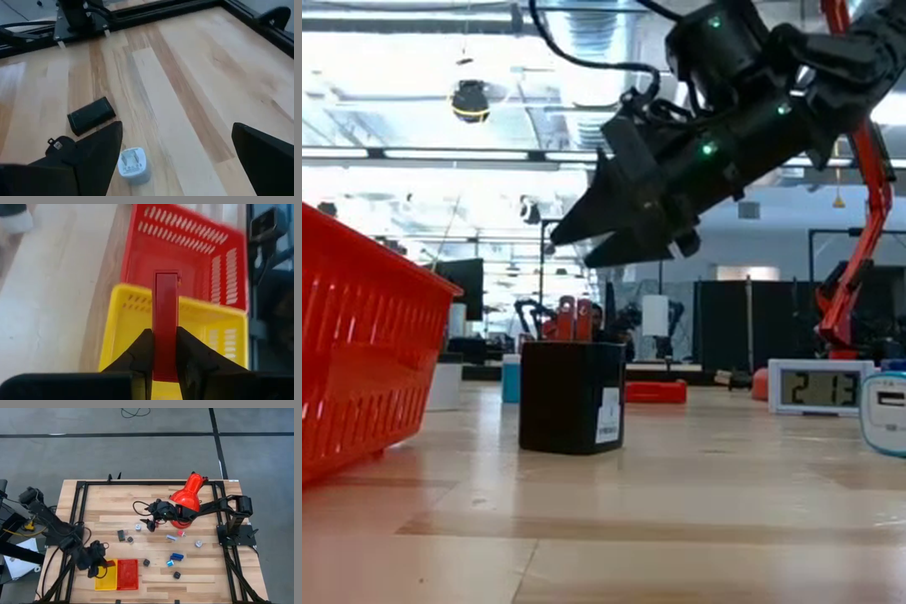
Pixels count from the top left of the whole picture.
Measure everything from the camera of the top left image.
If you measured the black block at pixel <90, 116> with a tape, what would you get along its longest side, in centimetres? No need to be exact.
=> 6
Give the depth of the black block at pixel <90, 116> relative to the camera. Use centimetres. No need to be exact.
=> 26
